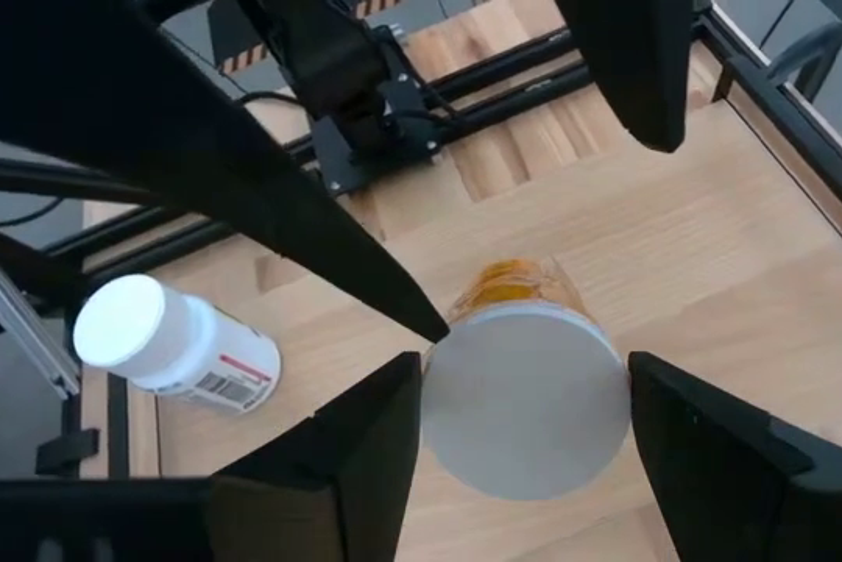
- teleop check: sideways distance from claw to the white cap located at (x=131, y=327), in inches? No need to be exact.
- 6 inches to the left
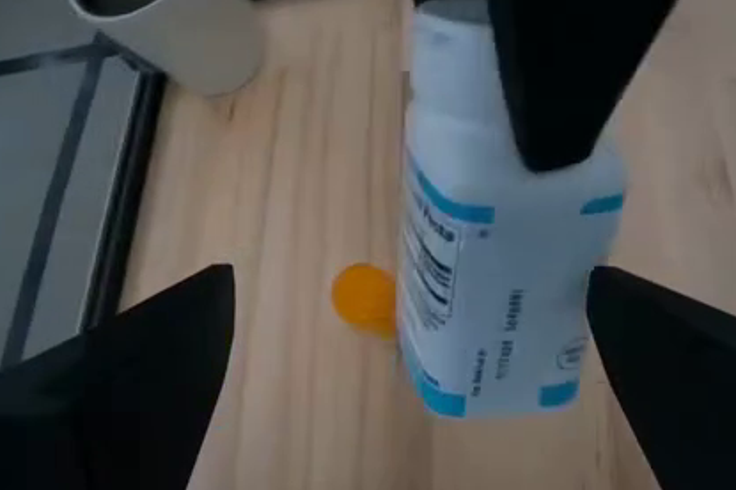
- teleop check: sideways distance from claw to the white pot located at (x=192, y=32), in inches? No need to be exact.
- 6 inches to the left
